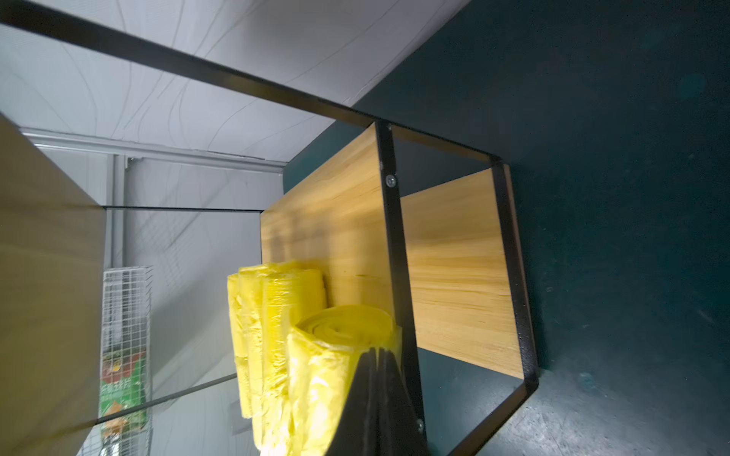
How far apart, point to point, are the point at [286, 215] and the point at [200, 356]? I need it in centimetres. Reply in plain English. I get 64.0 centimeters.
Which of the point at [575, 228] and the point at [303, 397] is the camera farther from? Reply in plain English. That's the point at [575, 228].
Check whether the distance from the camera to the point at [485, 113] exceeds 12 centimeters. Return a boolean. true
Compared to the point at [310, 308], how much farther from the lens is the point at [286, 215]? I need it in centimetres. Reply in plain English. Roughly 10.3 centimeters.
Estimate how far from the lens the point at [187, 152] is. I need it in centimetres. Reply in plain English. The point at [187, 152] sits about 69.9 centimeters away.
